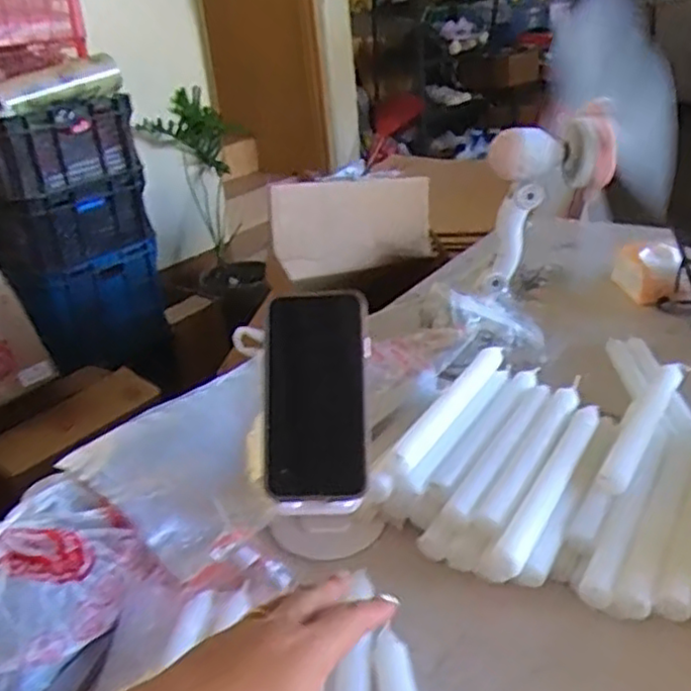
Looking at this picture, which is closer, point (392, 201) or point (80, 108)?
point (392, 201)

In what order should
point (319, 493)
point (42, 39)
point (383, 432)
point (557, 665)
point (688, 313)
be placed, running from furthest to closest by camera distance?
point (42, 39), point (688, 313), point (383, 432), point (319, 493), point (557, 665)

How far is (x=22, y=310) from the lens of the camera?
164.2 centimetres

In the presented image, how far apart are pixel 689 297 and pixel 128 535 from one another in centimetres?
77.1

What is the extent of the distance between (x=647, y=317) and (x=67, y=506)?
29.13 inches

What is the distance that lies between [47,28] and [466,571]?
2612 millimetres

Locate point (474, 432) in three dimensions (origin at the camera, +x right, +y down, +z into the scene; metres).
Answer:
(0.110, 0.074, 0.593)

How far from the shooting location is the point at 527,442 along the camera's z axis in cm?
57.7

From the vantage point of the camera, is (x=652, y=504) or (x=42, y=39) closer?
(x=652, y=504)

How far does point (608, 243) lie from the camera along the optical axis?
1019mm

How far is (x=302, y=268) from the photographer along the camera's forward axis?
1.253m

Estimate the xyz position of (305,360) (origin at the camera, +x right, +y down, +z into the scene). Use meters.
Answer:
(-0.031, 0.011, 0.544)

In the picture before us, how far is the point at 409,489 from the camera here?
1.763ft

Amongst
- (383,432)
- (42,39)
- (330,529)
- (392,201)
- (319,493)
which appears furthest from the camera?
(42,39)

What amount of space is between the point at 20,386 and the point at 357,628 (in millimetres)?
1344

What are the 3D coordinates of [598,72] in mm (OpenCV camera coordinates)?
(279, -302, 770)

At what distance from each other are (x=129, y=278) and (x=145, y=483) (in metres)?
1.599

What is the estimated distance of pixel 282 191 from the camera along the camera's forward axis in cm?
120.4

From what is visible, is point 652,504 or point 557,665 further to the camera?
point 652,504

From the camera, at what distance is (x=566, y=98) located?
81.8cm

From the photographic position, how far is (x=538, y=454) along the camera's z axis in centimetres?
56.4

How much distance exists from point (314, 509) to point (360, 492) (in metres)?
0.037

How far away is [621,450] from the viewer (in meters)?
0.567
